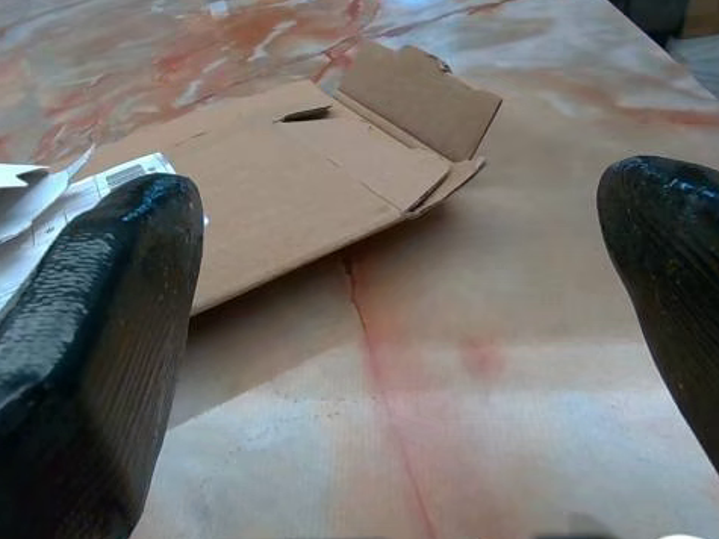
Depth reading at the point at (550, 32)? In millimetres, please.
319 mm
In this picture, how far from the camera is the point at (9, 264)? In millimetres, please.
203 mm
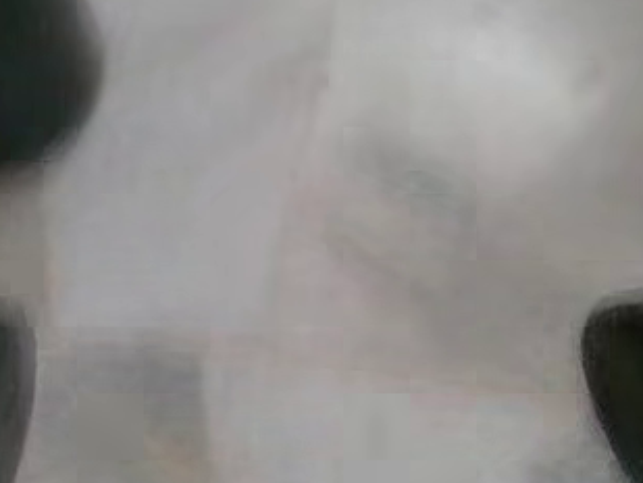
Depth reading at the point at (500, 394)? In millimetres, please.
671 mm
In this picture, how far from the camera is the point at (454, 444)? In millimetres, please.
658 mm
